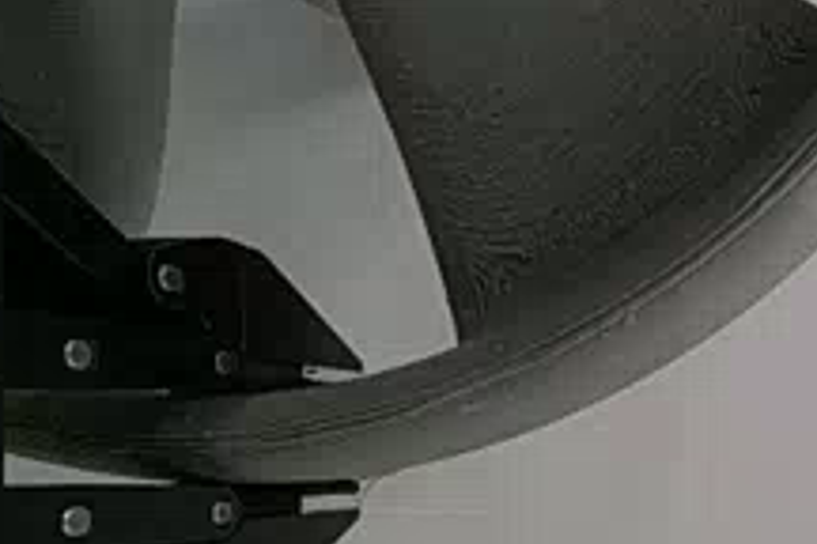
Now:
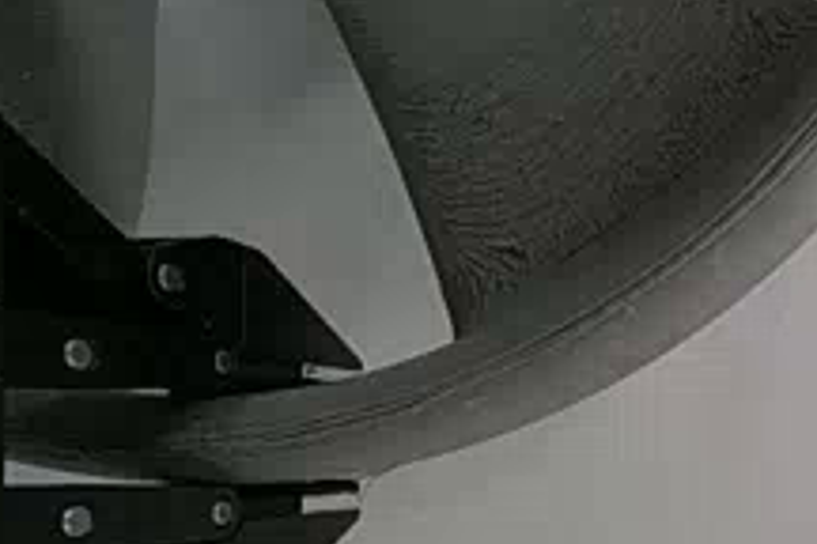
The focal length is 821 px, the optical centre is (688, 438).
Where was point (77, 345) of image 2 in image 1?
on the gripper
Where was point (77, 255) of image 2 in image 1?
on the gripper
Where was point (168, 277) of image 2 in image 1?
on the gripper
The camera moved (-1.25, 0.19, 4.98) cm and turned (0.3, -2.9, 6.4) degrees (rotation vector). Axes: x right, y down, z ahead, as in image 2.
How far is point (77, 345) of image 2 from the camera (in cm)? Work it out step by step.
Match in image 1: it moves with the camera, so can't triangulate
Estimated depth ≈ 10.5 cm
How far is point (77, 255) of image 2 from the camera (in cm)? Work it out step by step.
Match in image 1: it moves with the camera, so can't triangulate
Estimated depth ≈ 10.9 cm
